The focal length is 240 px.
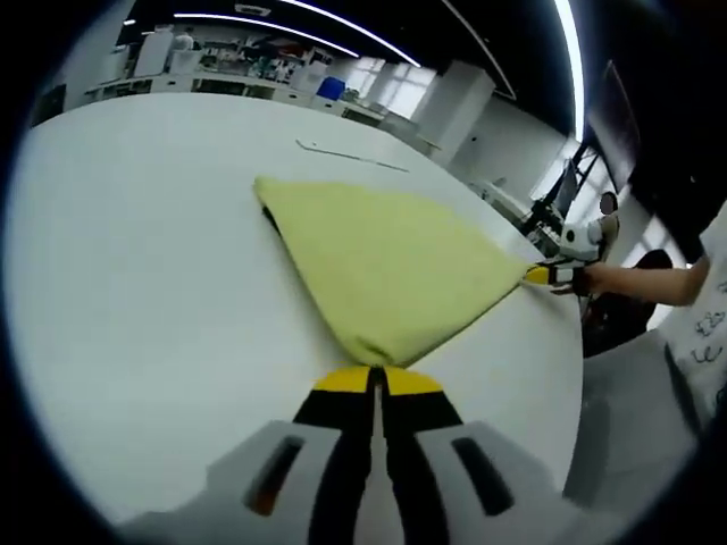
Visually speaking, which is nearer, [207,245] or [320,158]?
[207,245]

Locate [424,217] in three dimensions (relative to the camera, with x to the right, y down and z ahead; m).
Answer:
(0.074, -0.074, 0.348)

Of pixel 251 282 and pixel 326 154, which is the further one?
pixel 326 154

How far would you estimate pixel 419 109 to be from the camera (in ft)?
14.931

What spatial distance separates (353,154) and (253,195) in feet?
1.049

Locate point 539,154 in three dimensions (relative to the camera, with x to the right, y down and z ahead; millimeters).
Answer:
(3307, -2254, 3589)

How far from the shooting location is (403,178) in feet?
1.625

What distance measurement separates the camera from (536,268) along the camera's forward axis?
34.9 cm

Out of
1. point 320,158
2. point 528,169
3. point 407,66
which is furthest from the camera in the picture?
point 407,66

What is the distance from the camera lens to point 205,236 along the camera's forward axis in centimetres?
14.4

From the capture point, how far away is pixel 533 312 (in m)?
0.303

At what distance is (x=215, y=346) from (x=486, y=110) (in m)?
5.943

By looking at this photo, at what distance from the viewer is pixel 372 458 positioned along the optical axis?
0.088 m

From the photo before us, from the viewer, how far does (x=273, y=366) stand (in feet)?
0.353

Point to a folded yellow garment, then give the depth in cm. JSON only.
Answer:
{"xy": [392, 274], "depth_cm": 20.5}

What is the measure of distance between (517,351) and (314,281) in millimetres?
215

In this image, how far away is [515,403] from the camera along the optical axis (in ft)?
0.505

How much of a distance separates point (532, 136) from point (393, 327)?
5.452 metres

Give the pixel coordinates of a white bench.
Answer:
[135, 284]
